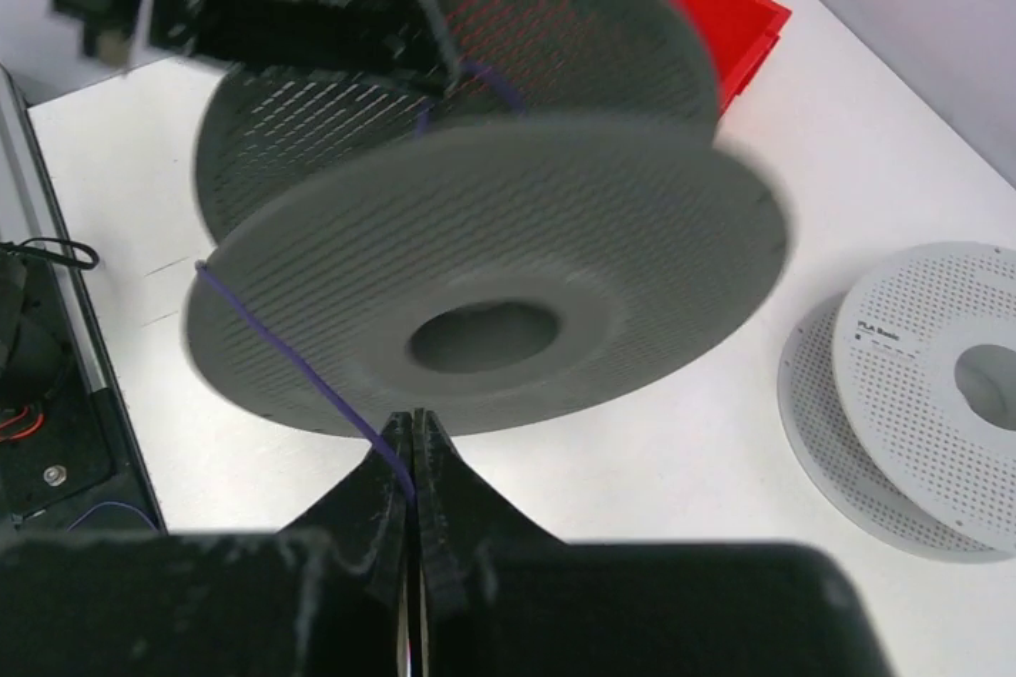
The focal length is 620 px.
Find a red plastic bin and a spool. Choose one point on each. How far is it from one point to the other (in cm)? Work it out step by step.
Red plastic bin: pixel (747, 43), depth ≈ 48.9 cm
Spool: pixel (902, 359), depth ≈ 37.3 cm
Difference across the image ≈ 25.4 cm
Depth difference = 48.9 − 37.3 = 11.6 cm
Total distance = √(difference across the image² + depth difference²) = √(25.4² + 11.6²) = 27.9 cm
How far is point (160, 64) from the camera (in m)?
0.55
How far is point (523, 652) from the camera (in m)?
0.03
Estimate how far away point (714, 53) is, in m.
0.52
